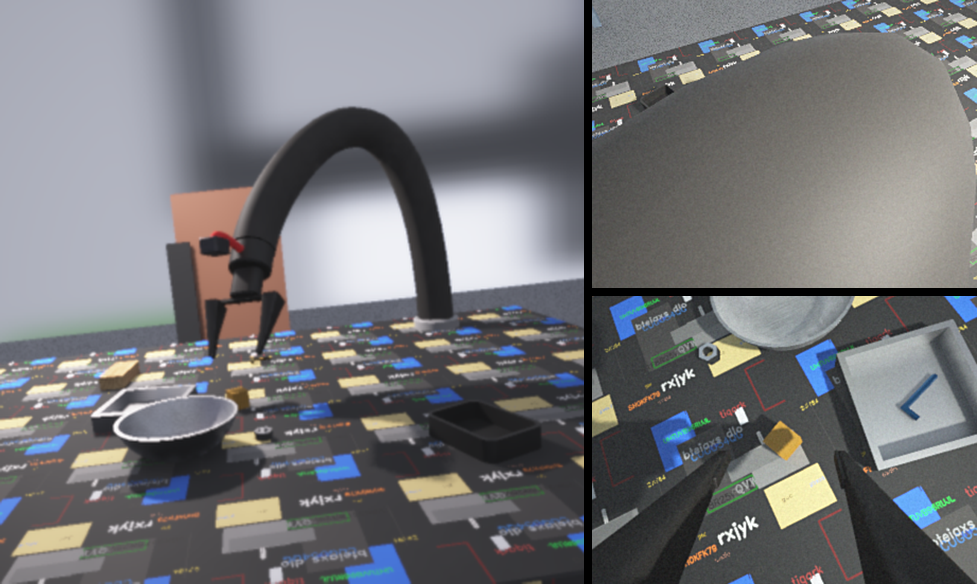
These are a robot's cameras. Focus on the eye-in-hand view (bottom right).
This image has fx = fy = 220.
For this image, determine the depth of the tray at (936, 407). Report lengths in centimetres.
Approximately 20 centimetres.
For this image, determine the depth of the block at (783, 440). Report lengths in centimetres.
Approximately 19 centimetres.
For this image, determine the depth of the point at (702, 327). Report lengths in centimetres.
Approximately 25 centimetres.
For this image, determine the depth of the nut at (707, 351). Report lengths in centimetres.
Approximately 24 centimetres.
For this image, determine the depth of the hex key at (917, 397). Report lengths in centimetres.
Approximately 20 centimetres.
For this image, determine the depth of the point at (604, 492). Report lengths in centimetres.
Approximately 23 centimetres.
